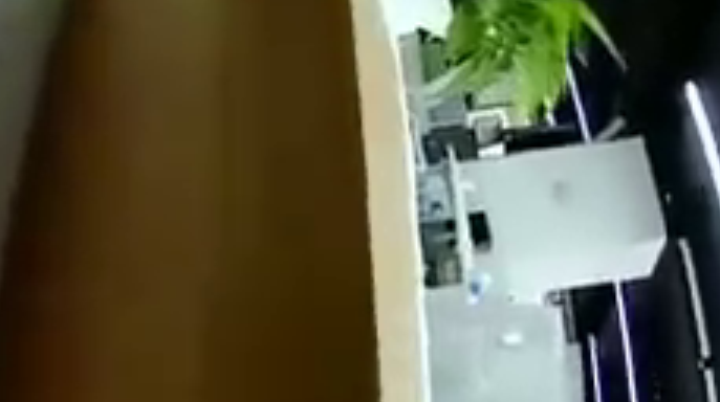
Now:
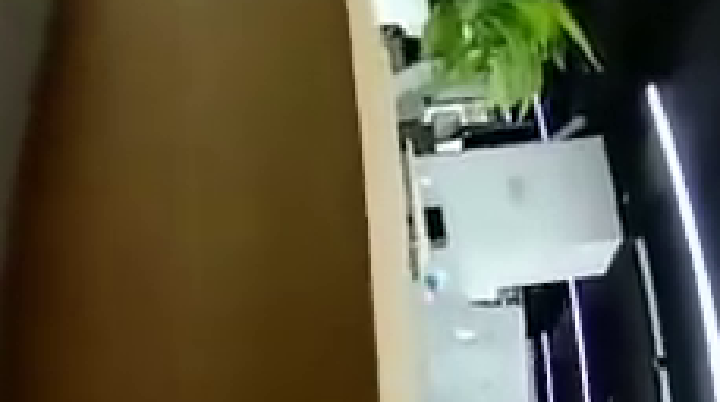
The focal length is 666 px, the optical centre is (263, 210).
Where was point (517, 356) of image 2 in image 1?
[561, 359]
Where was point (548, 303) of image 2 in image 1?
[595, 305]
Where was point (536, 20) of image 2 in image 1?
[557, 18]
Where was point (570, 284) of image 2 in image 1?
[616, 286]
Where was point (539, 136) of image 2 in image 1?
[581, 138]
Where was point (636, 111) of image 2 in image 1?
[675, 110]
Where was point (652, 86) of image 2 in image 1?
[690, 84]
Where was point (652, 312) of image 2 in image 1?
[697, 312]
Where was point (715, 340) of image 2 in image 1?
out of view
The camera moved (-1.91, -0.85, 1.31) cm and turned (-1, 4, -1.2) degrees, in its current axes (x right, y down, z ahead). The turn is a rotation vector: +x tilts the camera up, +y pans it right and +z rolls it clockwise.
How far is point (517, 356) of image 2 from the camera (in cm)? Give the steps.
Same point in image 1: (561, 359)
Lens distortion: too large to triangulate
Depth by eye: about 116.9 cm
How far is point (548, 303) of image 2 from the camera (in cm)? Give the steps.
Same point in image 1: (595, 305)
Lens distortion: too large to triangulate
Depth by eye: about 569.6 cm
